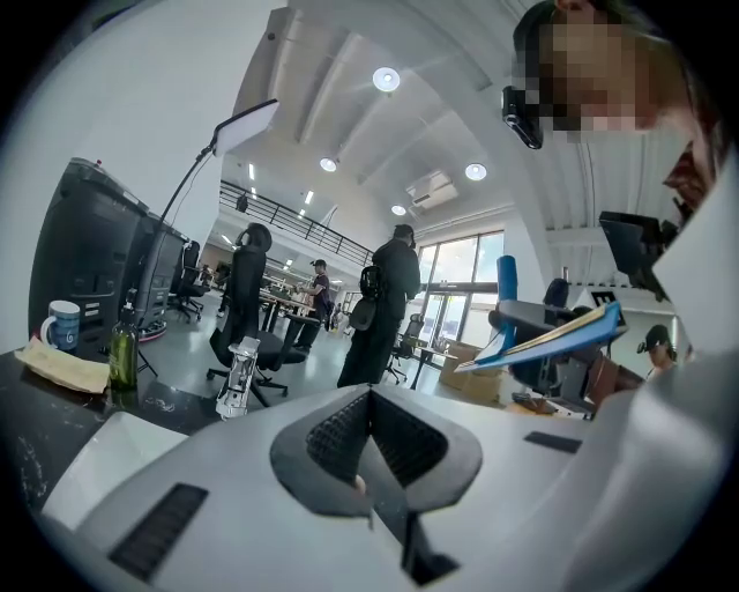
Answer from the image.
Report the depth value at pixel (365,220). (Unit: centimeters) Close to 681.4 centimeters.
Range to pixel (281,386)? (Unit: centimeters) 124.8 centimeters, roughly.
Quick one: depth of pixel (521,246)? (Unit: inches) That's 131.7 inches.
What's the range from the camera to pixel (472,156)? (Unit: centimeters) Close to 332.5 centimeters.
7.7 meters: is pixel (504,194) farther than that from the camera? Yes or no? No
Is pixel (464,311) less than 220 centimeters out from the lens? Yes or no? No
